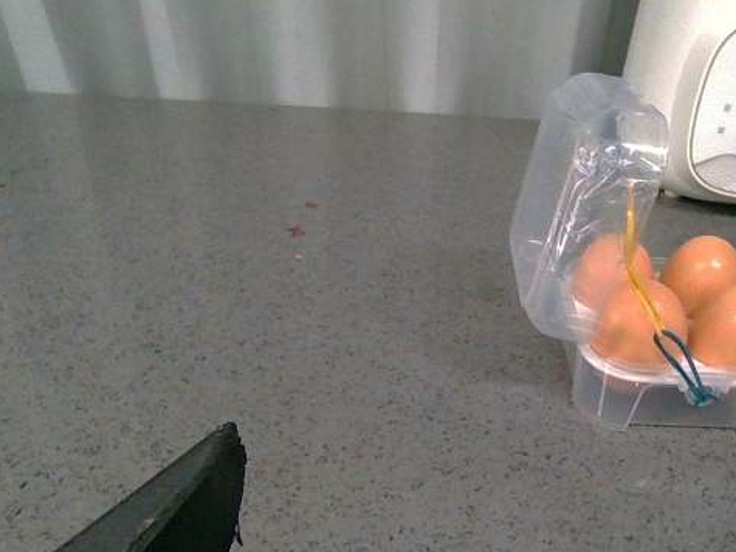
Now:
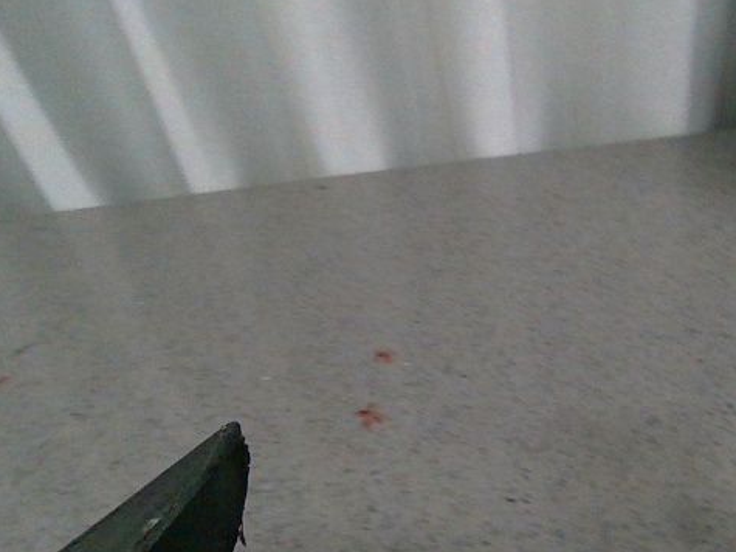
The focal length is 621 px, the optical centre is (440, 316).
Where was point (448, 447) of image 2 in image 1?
[342, 257]
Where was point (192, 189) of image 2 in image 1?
[161, 95]
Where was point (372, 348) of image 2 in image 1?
[299, 207]
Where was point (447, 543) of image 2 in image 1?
[331, 296]
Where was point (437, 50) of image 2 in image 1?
[384, 20]
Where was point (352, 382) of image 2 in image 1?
[281, 221]
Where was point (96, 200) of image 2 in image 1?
[73, 89]
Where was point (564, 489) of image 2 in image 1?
[412, 281]
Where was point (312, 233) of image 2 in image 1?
[261, 140]
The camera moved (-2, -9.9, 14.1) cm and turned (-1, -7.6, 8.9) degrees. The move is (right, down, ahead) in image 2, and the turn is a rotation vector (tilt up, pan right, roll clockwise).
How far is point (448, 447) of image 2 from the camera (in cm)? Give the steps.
Match in image 1: (342, 257)
Lens distortion: small
Corrected for the turn = (342, 257) rotated by (1, 7.6, -8.9) degrees = (416, 256)
Disparity in y = 256 - 447 = -191 px
Pixels from centre = 256 - 316 = -60 px
Depth = (focal length * move down - pixels from centre * move ahead) / disparity = (621 * (-9.9) - (-60) * 14.1) / (-191) = (-6147.9 - (-846)) / (-191) = -5301.9 / (-191) = 27.8 cm
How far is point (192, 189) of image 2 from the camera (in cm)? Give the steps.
Match in image 1: (161, 95)
Lens distortion: small
Corrected for the turn = (161, 95) rotated by (1, 7.6, -8.9) degrees = (224, 132)
Disparity in y = 132 - 189 = -57 px
Pixels from centre = 132 - 316 = -184 px
Depth = (focal length * move down - pixels from centre * move ahead) / disparity = (621 * (-9.9) - (-184) * 14.1) / (-57) = (-6147.9 - (-2594.4)) / (-57) = -3553.5 / (-57) = 62.3 cm
